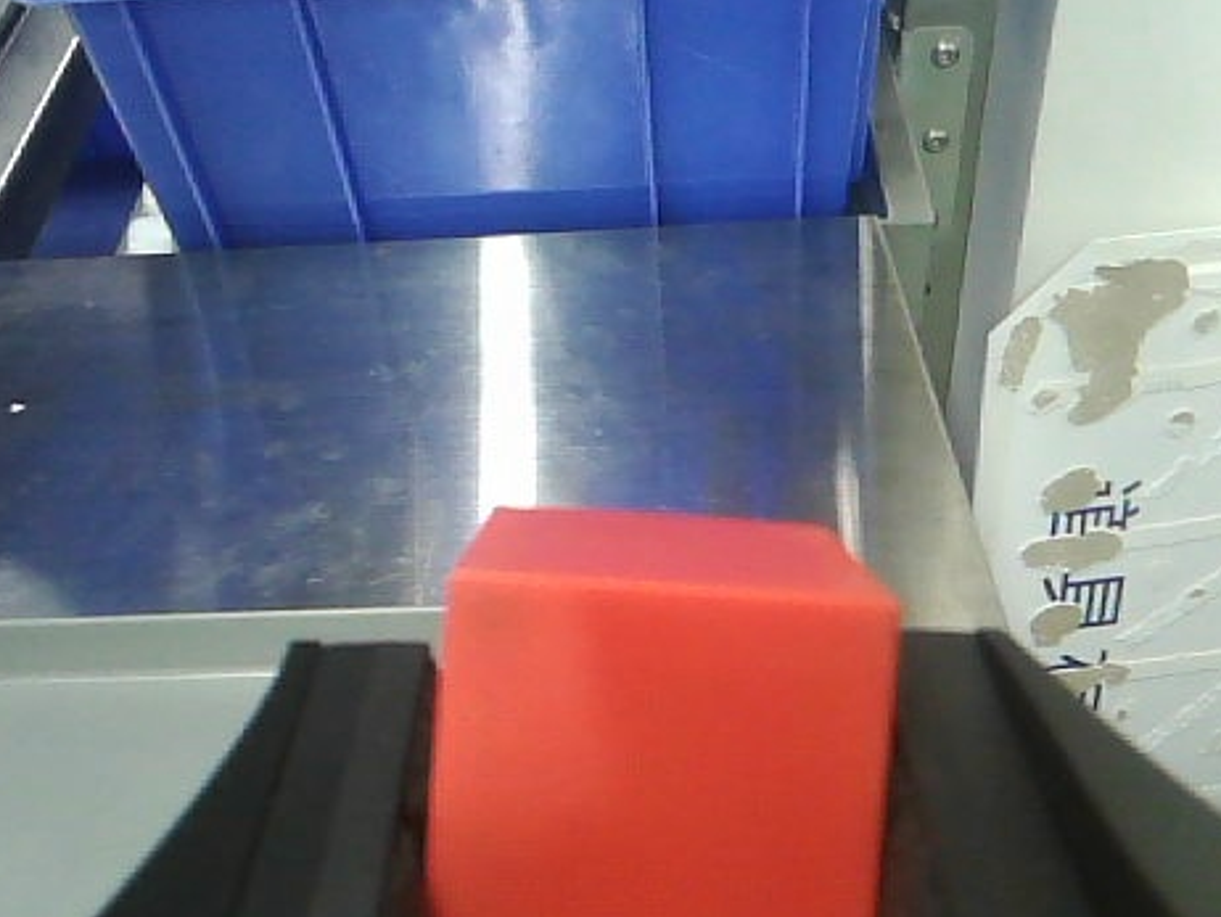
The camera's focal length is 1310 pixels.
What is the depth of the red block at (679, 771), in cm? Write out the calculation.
True span ≈ 3.2 cm
Endpoints: (433, 754), (884, 786)
Span in the image = √((884 - 433)² + (786 - 754)²) = 452 px
Depth = focal length · true span / span in the image = 1310 · 3.2 / 452 = 9.3 cm
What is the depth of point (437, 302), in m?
0.557
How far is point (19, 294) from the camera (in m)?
0.574
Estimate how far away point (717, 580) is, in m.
0.097
